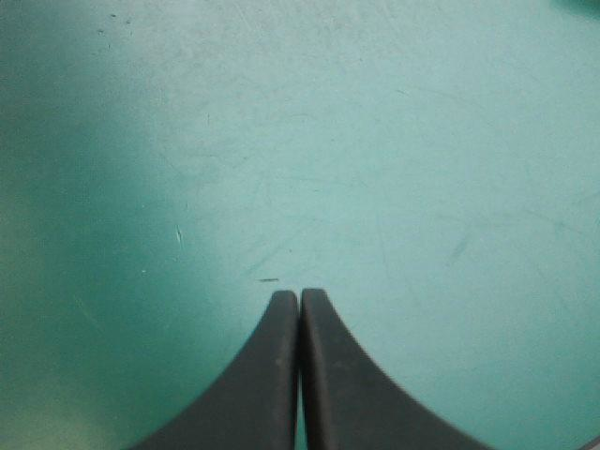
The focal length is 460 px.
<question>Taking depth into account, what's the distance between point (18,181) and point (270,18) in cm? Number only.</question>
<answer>16.8</answer>
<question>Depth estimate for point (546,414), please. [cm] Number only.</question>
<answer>21.8</answer>
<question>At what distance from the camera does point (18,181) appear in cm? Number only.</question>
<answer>23.5</answer>
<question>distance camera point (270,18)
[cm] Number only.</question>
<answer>28.6</answer>
